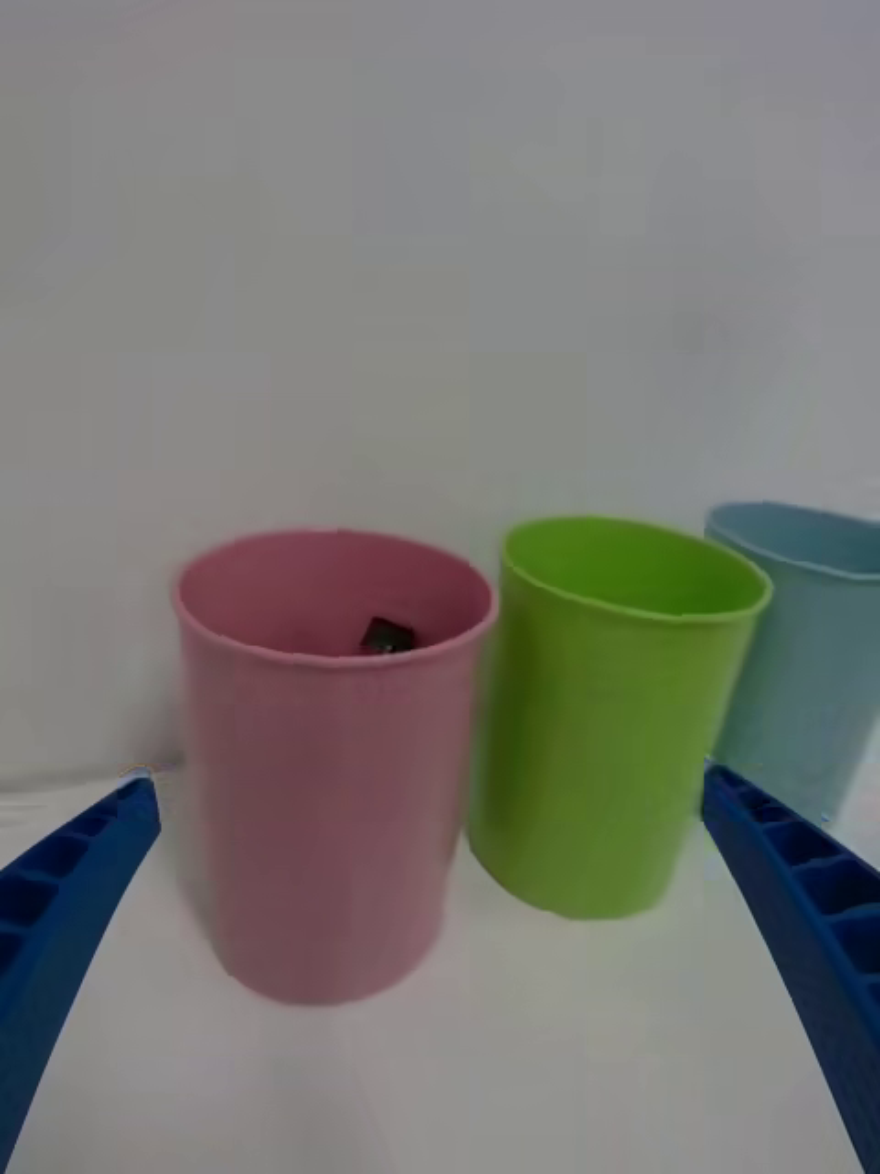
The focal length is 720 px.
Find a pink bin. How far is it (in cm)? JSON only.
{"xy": [338, 771], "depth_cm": 32.3}
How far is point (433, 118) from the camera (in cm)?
43.7
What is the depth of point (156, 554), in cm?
49.0
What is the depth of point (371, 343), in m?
0.476
